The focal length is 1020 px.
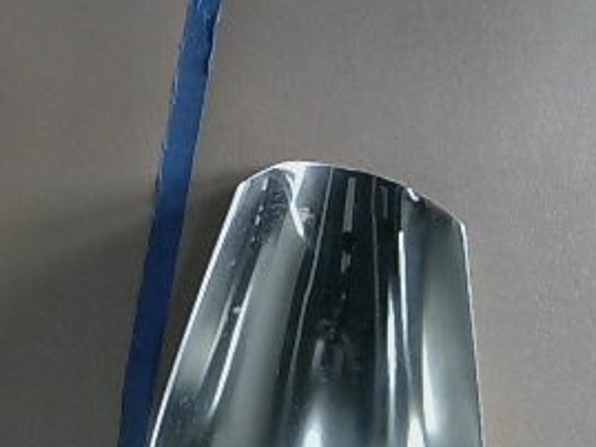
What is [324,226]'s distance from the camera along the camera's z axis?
31.9cm

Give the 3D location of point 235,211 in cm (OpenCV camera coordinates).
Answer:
(-1.9, -0.4, 30.7)

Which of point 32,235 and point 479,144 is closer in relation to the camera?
point 32,235

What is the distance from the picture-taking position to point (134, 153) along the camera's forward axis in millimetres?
319

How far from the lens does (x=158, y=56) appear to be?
12.58 inches

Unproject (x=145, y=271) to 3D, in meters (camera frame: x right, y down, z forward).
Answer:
(-0.048, 0.015, 0.321)

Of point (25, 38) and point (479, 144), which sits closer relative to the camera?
point (25, 38)

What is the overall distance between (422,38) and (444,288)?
0.08 metres

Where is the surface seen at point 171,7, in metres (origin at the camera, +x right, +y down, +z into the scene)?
(-0.040, -0.068, 0.320)

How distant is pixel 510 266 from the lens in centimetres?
34.3

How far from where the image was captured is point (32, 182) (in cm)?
31.4

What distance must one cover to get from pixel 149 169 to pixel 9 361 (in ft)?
0.25

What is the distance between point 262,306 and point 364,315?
0.03 meters

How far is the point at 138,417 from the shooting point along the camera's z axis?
1.058 ft

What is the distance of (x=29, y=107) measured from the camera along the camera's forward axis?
31.3 centimetres

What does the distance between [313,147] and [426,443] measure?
3.85 inches

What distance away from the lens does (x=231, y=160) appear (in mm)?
325

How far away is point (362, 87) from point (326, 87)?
11 millimetres

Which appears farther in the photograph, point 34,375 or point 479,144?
point 479,144

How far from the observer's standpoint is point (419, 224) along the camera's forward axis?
0.32m

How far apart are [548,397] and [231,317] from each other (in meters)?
0.11
